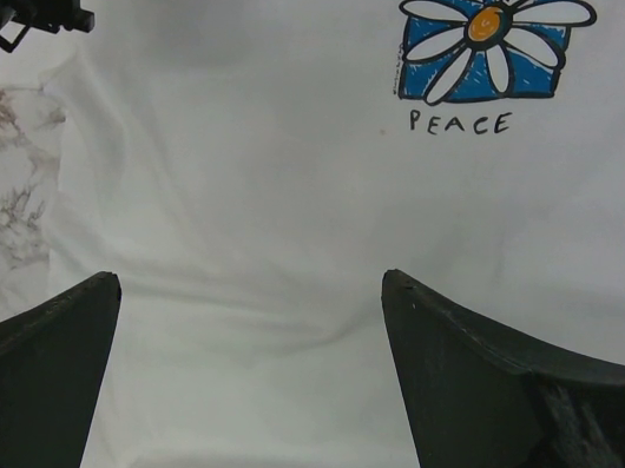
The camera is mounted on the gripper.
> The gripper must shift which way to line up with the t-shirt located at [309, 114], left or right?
Right.
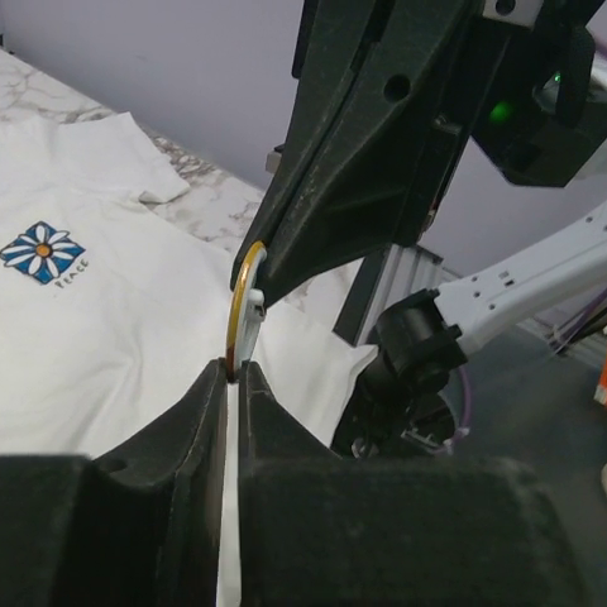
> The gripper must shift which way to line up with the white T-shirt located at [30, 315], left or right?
Left.
